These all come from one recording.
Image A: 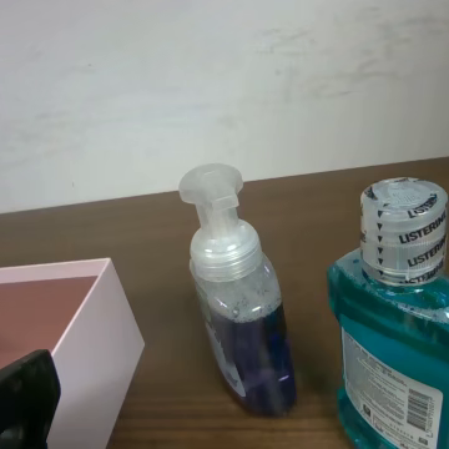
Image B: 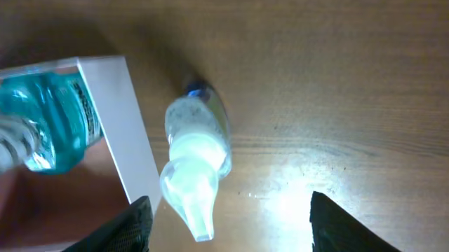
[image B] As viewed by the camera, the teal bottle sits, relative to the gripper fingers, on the left.
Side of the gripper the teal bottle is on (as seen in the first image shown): right
